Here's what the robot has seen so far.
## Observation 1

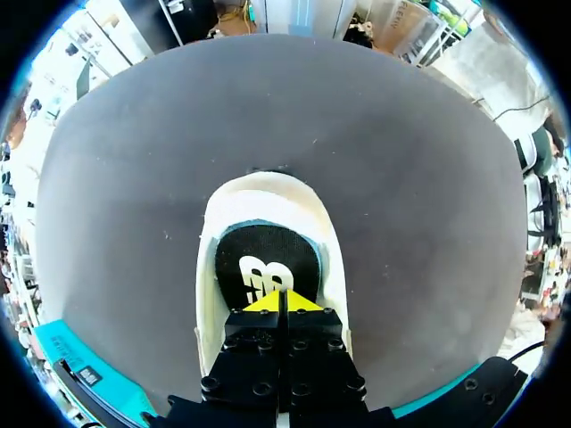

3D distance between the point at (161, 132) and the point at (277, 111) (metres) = 0.153
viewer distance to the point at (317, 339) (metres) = 0.069
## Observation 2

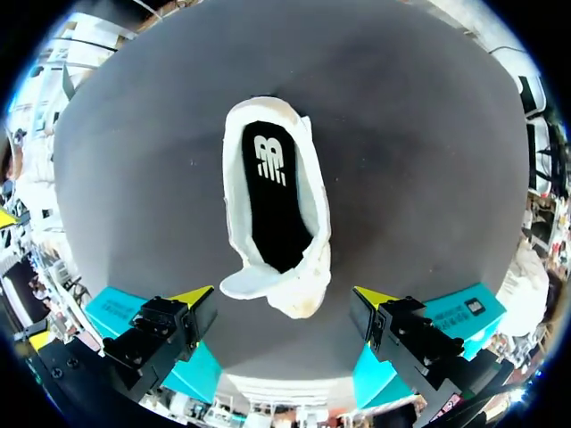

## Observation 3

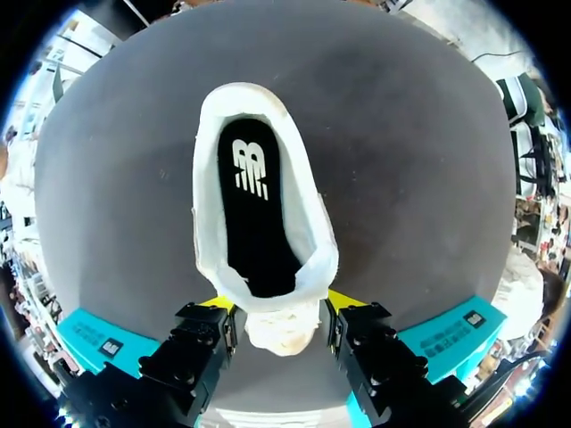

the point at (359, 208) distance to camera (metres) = 0.219
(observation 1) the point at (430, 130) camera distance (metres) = 0.194
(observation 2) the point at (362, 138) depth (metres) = 0.218
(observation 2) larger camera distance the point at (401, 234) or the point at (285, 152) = point at (401, 234)
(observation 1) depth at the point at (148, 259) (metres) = 0.178
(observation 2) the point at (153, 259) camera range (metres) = 0.312
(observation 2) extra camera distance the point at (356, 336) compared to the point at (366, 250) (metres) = 0.068
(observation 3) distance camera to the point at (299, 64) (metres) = 0.184
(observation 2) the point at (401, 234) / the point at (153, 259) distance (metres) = 0.458
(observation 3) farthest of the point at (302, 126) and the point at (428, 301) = point at (428, 301)
